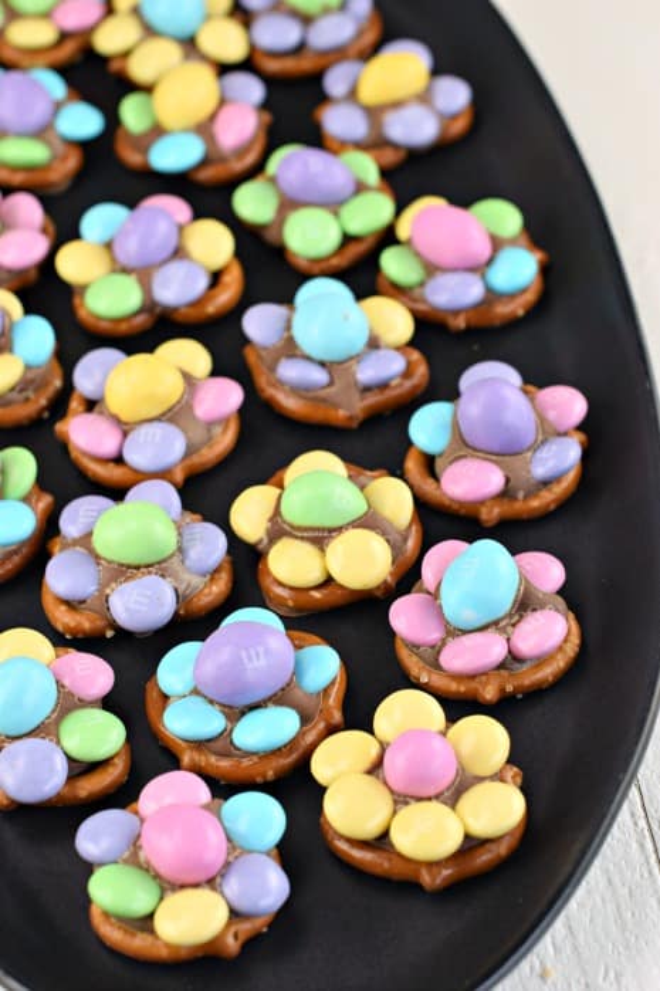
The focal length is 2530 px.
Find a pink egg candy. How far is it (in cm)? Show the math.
Location: (185, 844)
Endpoints: (145, 824), (223, 862)
Size in pixels = sqrt((223 - 145)^2 + (862 - 824)^2) = 87 px
True size ≈ 1.6 cm
Distance = focal length * true size / size in pixels = 2530 * 1.6 / 87 = 46.5 cm
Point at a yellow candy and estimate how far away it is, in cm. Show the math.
Location: (142, 388)
Endpoints: (105, 399), (182, 376)
Size in pixels = sqrt((182 - 105)^2 + (399 - 376)^2) = 80 px
True size ≈ 1.7 cm
Distance = focal length * true size / size in pixels = 2530 * 1.7 / 80 = 53.8 cm
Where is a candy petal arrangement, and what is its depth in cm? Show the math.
Location: (183, 871)
Endpoints: (90, 890), (274, 851)
Size in pixels = sqrt((274 - 90)^2 + (890 - 851)^2) = 188 px
True size ≈ 3.5 cm
Distance = focal length * true size / size in pixels = 2530 * 3.5 / 188 = 47.1 cm
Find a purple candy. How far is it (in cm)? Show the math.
Location: (244, 663)
Endpoints: (195, 679), (293, 648)
Size in pixels = sqrt((293 - 195)^2 + (679 - 648)^2) = 103 px
True size ≈ 2.0 cm
Distance = focal length * true size / size in pixels = 2530 * 2.0 / 103 = 49.1 cm
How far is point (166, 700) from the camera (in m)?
0.499
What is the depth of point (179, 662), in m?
0.498
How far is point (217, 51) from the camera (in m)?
0.610
